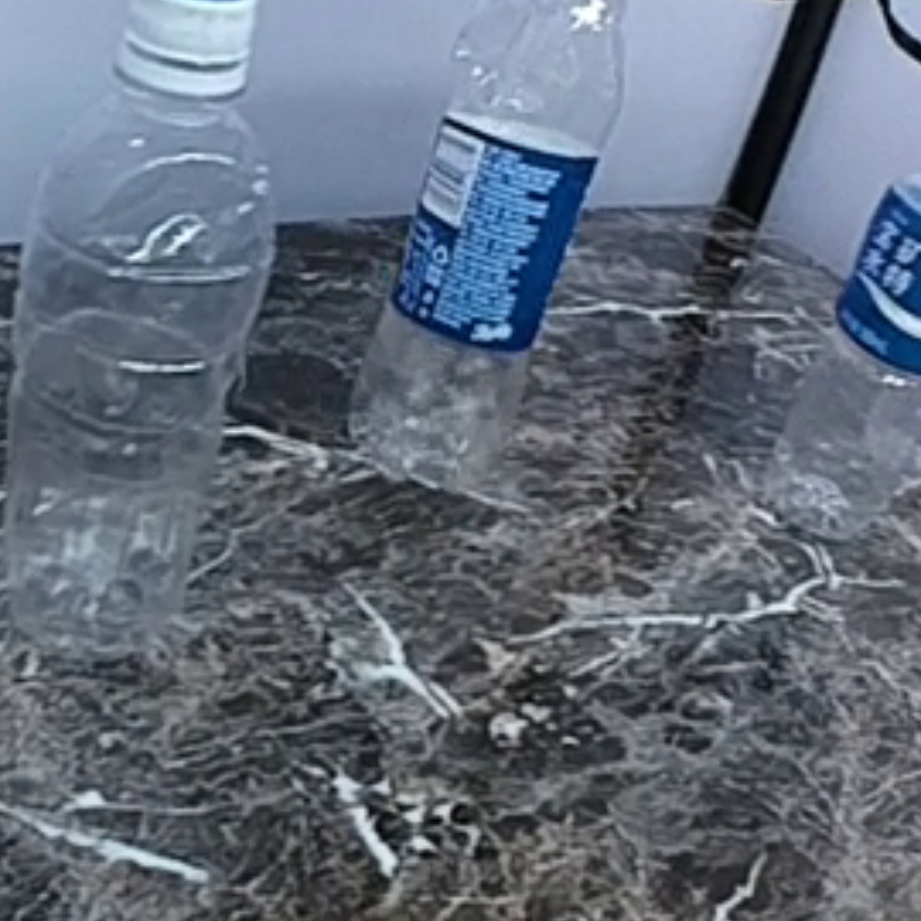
Input: The bottle near x=148, y=243 would vanish from the frame earliest under a pan in which direction, left or right?
Output: Right.
Input: If the camera had to dodge the bottle near x=148, y=243, which way should it dodge, left or right?
Output: Right.
